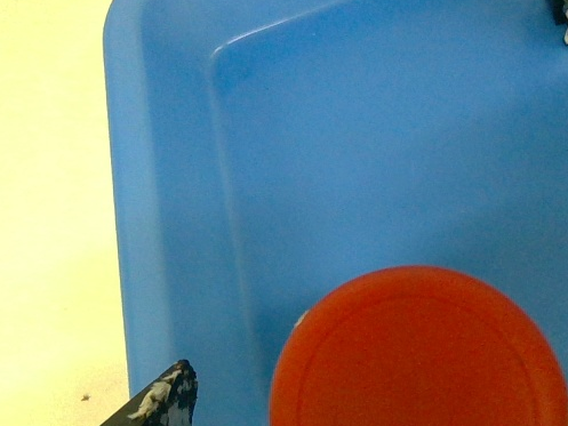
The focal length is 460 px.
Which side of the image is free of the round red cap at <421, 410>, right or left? Left.
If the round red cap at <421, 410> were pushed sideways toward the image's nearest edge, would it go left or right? Right.
